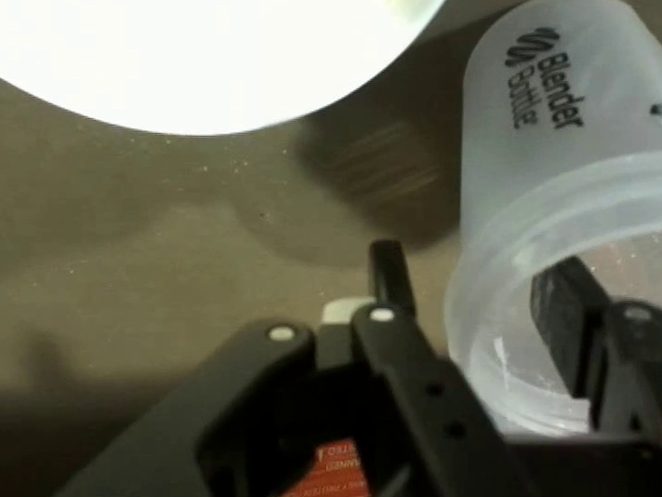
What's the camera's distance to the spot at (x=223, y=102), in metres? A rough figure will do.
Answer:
around 0.19 m
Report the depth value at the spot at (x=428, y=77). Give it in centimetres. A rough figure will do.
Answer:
around 25 cm
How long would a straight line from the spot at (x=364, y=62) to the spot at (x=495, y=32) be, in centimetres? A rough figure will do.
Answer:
around 7 cm
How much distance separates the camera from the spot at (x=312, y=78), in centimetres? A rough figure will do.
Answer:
around 19 cm
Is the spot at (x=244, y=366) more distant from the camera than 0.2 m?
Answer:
no
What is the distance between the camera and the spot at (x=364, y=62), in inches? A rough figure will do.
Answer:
around 7 in
